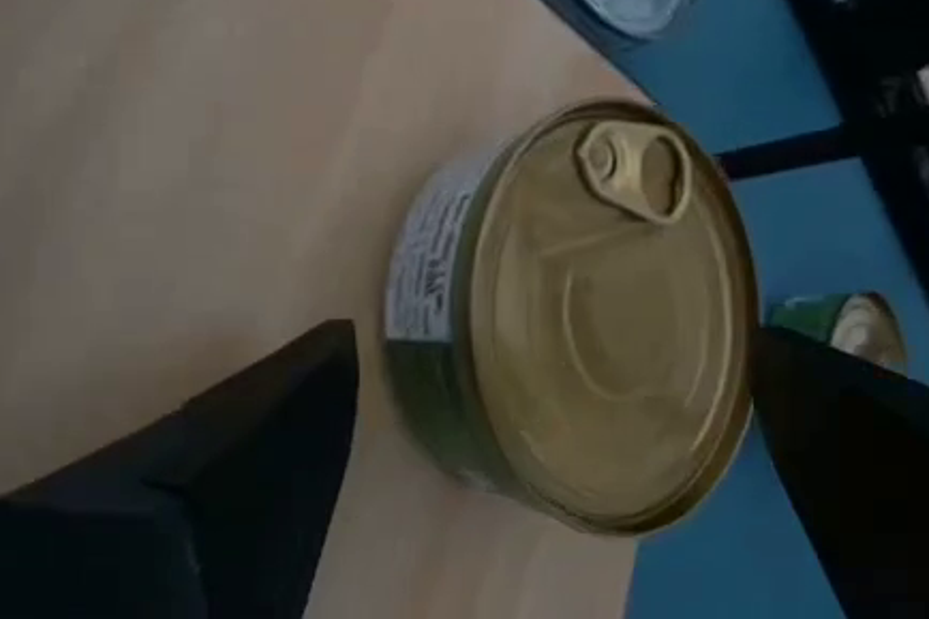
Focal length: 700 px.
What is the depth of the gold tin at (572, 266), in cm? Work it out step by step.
True span ≈ 7.7 cm
Opposite edges: (554, 517), (585, 103)
Span in the image = √((585 − 554)² + (517 − 103)²) = 415 px
Distance = focal length × true span / span in the image = 700 × 7.7 / 415 = 13.0 cm
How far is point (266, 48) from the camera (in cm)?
13.1
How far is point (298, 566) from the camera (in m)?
0.08
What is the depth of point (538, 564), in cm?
15.5
